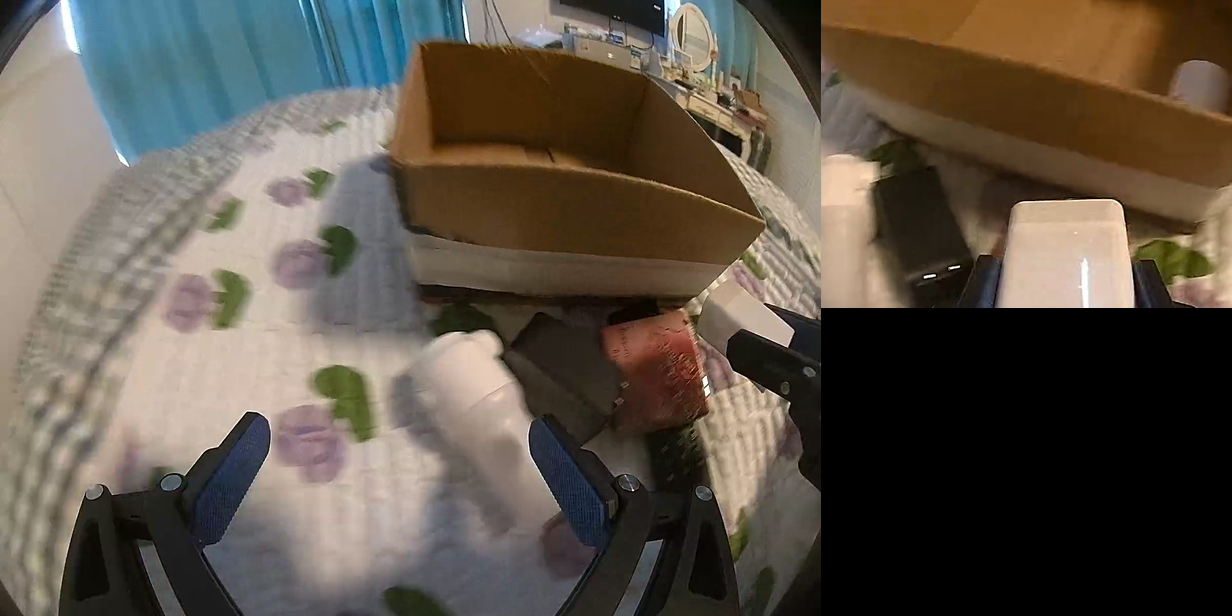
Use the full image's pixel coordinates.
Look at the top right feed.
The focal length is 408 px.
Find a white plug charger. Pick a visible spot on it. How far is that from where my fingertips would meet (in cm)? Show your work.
Where the fingertips would meet: pixel (1070, 274), depth ≈ 12.9 cm
White plug charger: pixel (1067, 281), depth ≈ 10.7 cm
Ahead = object depth - fingertip depth = 10.7 - 12.9 = -2.2 cm
Right of the fingertips ≈ -0.1 cm
Down from the fingertips ≈ -0.4 cm
Distance = √(ahead² + right² + down²) = √((-2.2)² + (-0.1)² + (-0.4)²) = 2.2 cm
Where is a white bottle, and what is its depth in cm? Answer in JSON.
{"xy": [840, 228], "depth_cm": 18.3}
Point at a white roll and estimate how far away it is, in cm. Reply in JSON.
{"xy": [1201, 84], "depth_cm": 21.5}
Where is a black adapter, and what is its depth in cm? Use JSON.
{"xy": [922, 235], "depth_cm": 18.3}
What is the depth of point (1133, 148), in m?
0.15
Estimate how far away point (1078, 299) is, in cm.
10.1
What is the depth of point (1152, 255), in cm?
20.3
